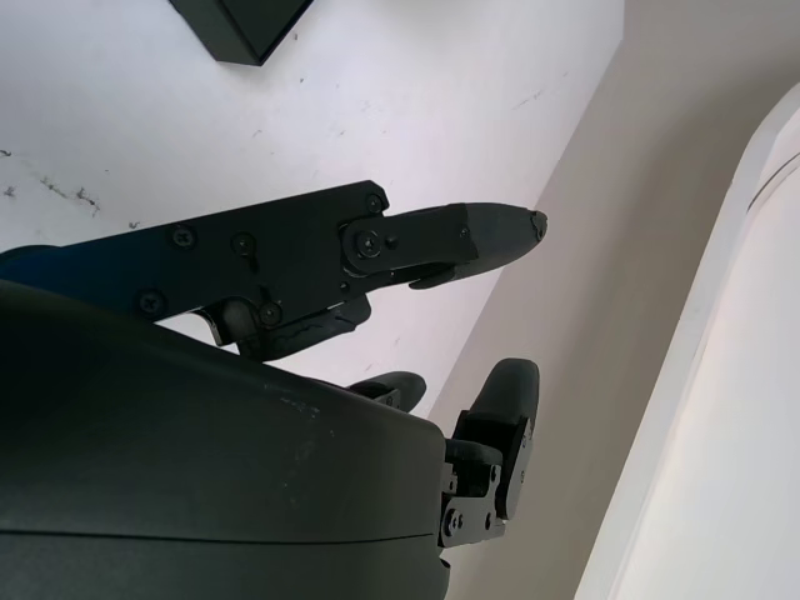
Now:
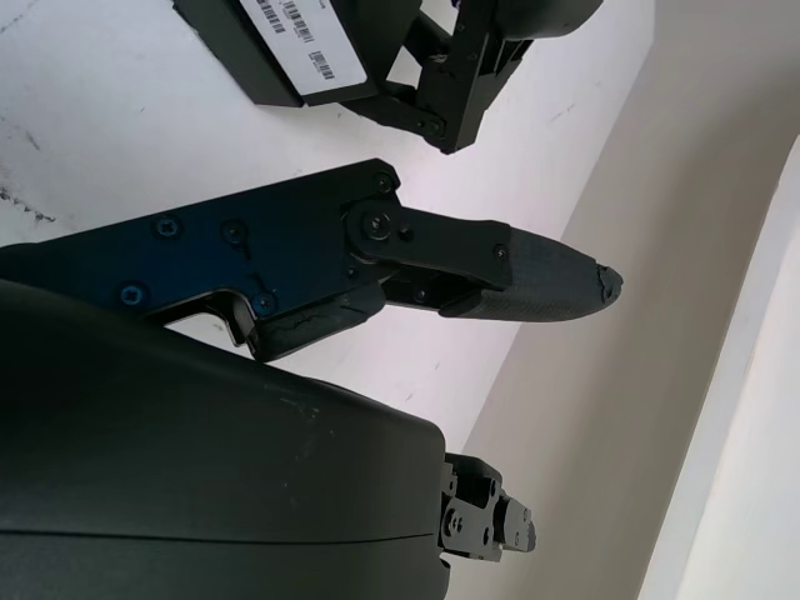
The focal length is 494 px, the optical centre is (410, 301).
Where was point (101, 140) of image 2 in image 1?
[58, 79]
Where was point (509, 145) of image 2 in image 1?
[474, 127]
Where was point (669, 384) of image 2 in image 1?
[625, 368]
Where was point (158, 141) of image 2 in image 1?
[116, 87]
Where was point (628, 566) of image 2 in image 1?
[578, 541]
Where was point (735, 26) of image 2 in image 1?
[700, 29]
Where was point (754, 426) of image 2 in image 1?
[701, 409]
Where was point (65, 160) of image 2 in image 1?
[19, 95]
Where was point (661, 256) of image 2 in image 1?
[623, 246]
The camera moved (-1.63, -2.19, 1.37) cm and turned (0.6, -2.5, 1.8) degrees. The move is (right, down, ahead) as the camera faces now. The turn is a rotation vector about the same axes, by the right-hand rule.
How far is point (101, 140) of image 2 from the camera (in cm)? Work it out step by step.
In image 1: (58, 79)
Lens distortion: small
With the camera's turn undone = (58, 79) rotated by (-0.6, 2.5, -1.8) degrees = (85, 102)
Shift in y = 102 - 140 = -38 px
Pixels from centre = 102 - 301 = -199 px
Depth = (focal length × move down - pixels from centre × move ahead) / shift = (494 × (-2.19) - (-199) × 1.37) / (-38) = (-1081.86 - (-272.63)) / (-38) = -809.23 / (-38) = 21.3 cm
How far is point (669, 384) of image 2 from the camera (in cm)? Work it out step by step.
In image 1: (625, 368)
Lens distortion: small
With the camera's turn undone = (625, 368) rotated by (-0.6, 2.5, -1.8) degrees = (654, 367)
Shift in y = 367 - 384 = -17 px
Pixels from centre = 367 - 301 = 66 px
Depth = (focal length × move down - pixels from centre × move ahead) / shift = (494 × (-2.19) - 66 × 1.37) / (-17) = (-1081.86 - 90.42) / (-17) = -1172.28 / (-17) = 69.0 cm
